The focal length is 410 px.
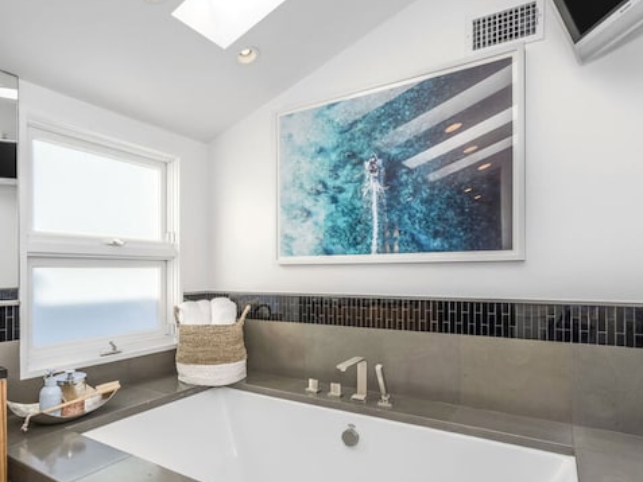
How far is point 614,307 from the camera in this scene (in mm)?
1726

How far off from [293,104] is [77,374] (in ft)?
6.05

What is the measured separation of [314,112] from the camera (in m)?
2.40

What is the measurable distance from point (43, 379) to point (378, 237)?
5.81ft

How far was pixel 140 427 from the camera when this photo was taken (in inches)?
72.1

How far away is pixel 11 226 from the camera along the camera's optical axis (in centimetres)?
171

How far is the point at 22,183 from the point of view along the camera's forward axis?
1787 mm

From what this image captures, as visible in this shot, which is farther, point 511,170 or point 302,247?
point 302,247

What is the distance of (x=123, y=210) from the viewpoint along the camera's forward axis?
2.34m

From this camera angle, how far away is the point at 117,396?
199 cm

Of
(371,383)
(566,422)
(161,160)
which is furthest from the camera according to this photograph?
(161,160)

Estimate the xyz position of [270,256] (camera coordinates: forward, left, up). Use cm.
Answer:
(254, 32, -10)

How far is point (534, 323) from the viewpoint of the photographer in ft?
6.01

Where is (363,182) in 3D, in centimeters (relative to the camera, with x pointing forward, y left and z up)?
(224, -21, 31)

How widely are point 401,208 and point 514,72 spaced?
2.45 feet

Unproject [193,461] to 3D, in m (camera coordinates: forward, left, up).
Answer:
(1.97, 0.64, -1.10)

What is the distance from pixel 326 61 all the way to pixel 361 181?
725 millimetres

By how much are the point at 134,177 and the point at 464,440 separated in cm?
221

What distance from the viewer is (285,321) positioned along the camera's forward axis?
7.95 feet

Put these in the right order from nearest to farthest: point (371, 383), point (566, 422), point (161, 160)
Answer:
point (566, 422), point (371, 383), point (161, 160)

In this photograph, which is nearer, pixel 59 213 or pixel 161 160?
pixel 59 213

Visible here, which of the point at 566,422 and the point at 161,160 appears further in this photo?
the point at 161,160

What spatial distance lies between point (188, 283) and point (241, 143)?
970 mm
